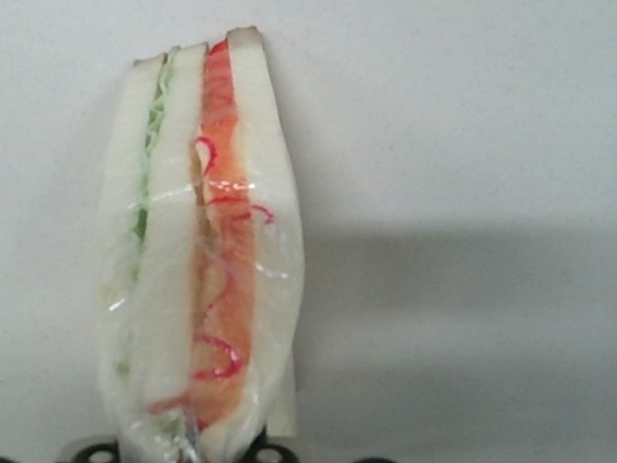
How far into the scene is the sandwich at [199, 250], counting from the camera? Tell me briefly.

Roughly 13.1 cm from the viewpoint.

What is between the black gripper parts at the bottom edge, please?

A sandwich in clear plastic

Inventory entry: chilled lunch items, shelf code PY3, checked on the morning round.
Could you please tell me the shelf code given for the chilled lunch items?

PY3

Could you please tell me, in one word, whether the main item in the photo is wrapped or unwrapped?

Wrapped

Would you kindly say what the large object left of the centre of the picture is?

A sandwich

